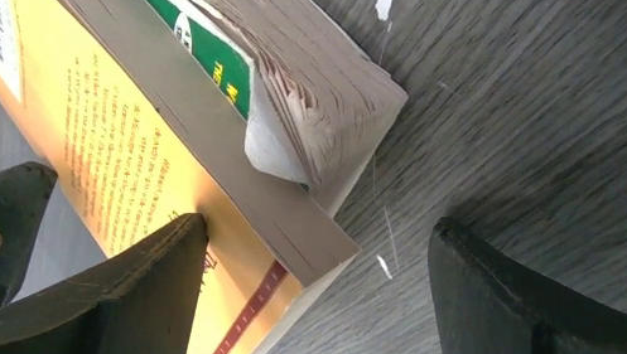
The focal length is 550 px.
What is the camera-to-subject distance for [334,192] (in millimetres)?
147

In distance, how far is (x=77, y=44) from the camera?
15.0cm

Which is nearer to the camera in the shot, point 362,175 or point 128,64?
point 128,64

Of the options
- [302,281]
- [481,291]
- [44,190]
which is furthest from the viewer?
[44,190]

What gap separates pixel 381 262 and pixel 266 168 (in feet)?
0.194

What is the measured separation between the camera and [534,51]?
11.4 centimetres

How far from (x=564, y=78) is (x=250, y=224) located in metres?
0.076

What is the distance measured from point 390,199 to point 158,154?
66 mm

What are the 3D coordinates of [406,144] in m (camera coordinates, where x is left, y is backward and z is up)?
(-0.025, -0.147, 0.009)

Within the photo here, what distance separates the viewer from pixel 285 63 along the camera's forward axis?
0.128m

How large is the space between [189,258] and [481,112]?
0.258 ft

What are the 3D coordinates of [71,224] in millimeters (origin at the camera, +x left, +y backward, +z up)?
(161, -366, -32)

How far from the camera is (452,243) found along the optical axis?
0.404ft

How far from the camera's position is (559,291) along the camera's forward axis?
0.298ft

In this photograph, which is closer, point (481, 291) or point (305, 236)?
point (481, 291)

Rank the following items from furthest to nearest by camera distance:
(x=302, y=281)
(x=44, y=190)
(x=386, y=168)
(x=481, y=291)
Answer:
(x=44, y=190)
(x=386, y=168)
(x=302, y=281)
(x=481, y=291)

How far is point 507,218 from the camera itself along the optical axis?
0.442ft

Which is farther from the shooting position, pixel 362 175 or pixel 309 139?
pixel 362 175

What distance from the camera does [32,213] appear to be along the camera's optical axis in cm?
22.8

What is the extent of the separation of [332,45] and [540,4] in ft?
0.170

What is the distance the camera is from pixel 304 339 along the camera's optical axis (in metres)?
0.222

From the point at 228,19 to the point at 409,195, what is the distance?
2.69 inches

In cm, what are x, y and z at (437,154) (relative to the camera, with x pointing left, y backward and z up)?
(-3.2, -14.2, 0.6)
